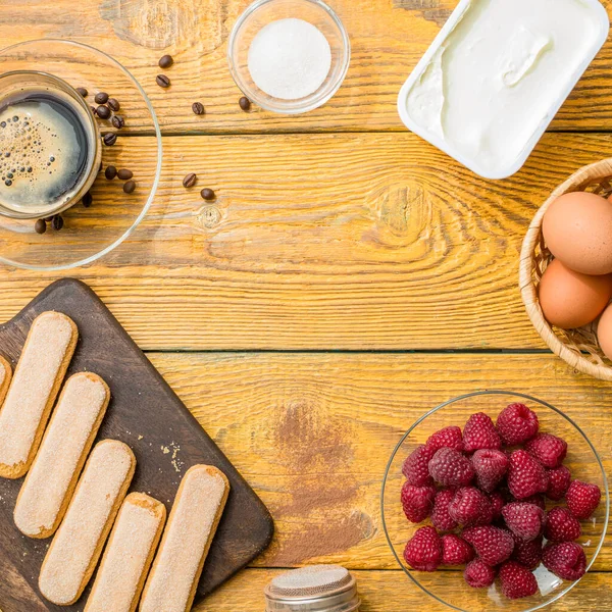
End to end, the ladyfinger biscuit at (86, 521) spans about 11.6 cm.
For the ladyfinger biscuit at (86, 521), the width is 3.1 cm.
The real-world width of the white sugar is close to 5.5 cm.
